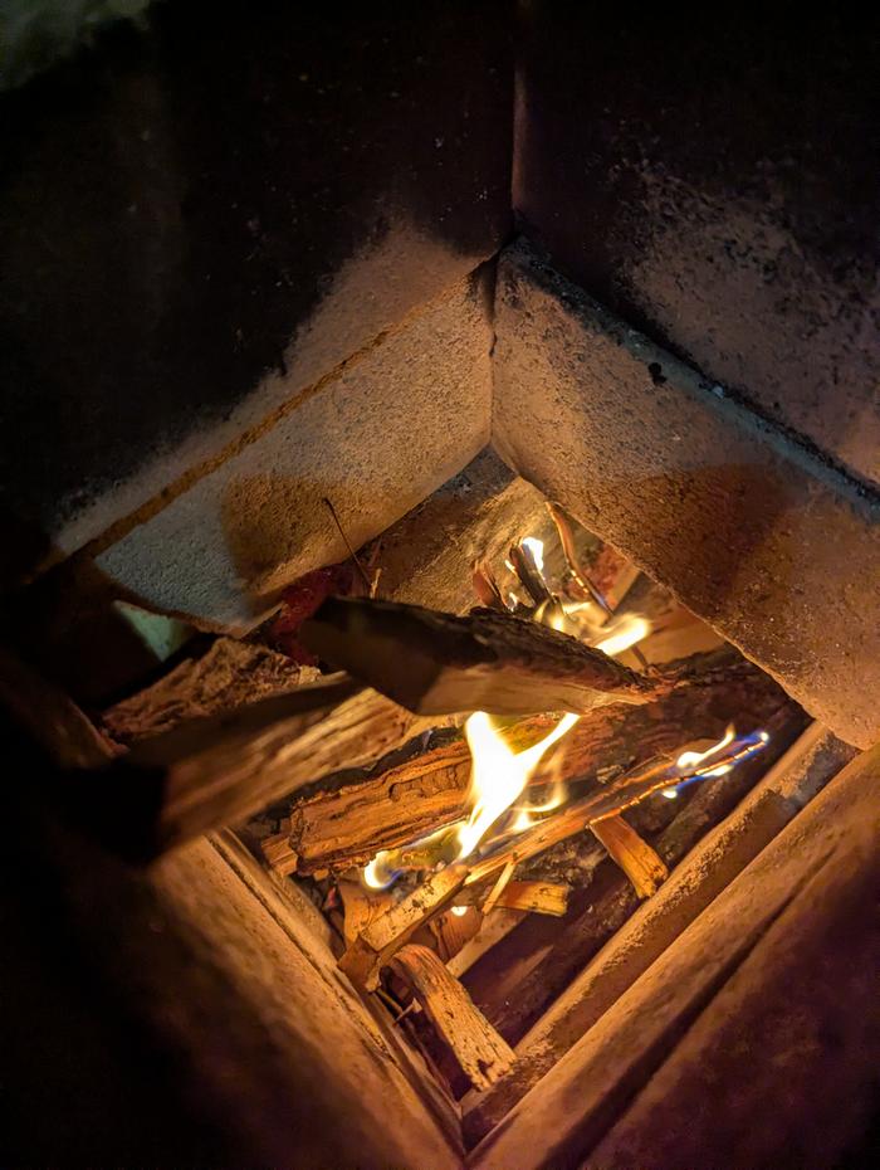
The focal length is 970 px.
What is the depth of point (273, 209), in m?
0.37
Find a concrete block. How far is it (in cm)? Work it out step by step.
Position in the image: (312, 461)
Edge pixels: (150, 604), (489, 340)
Apparent size = sqrt((489 - 150)**2 + (604 - 340)**2) = 430 px
Actual size ~ 21.5 cm
Depth = focal length * actual size / apparent size = 970 * 21.5 / 430 = 48.5 cm
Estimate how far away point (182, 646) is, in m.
0.47
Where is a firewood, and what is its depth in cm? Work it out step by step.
Position in the image: (587, 750)
Edge pixels: (293, 837), (772, 682)
Apparent size = sqrt((772 - 293)**2 + (837 - 682)**2) = 503 px
Actual size ~ 32.9 cm
Depth = focal length * actual size / apparent size = 970 * 32.9 / 503 = 63.4 cm
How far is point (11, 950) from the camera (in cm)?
31.9
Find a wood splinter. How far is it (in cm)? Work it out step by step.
Position in the image: (454, 1015)
Edge pixels: (404, 947), (499, 1078)
Apparent size = sqrt((499 - 404)**2 + (1078 - 947)**2) = 162 px
Actual size ~ 9.9 cm
Depth = focal length * actual size / apparent size = 970 * 9.9 / 162 = 59.3 cm
